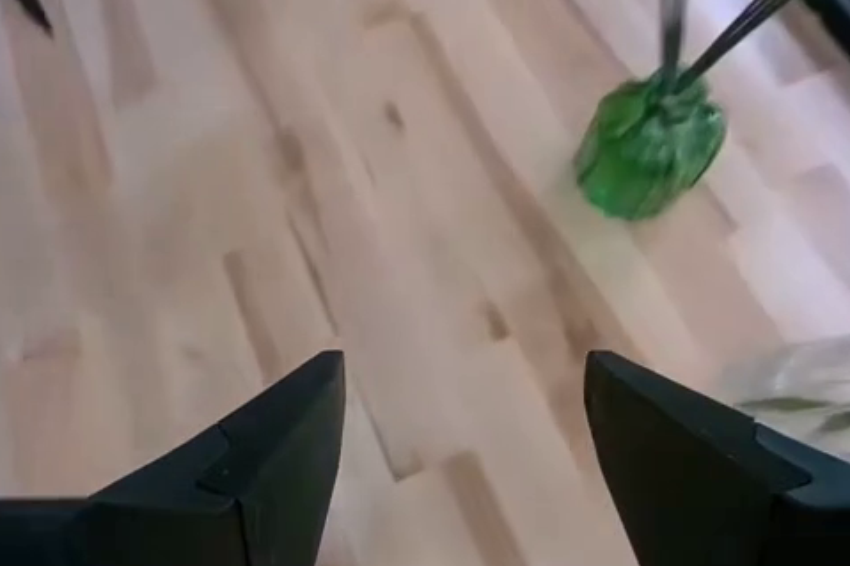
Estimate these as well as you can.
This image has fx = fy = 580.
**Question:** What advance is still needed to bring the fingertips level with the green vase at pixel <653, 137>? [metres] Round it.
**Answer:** 0.19 m

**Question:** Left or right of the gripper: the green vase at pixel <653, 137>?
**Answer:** right

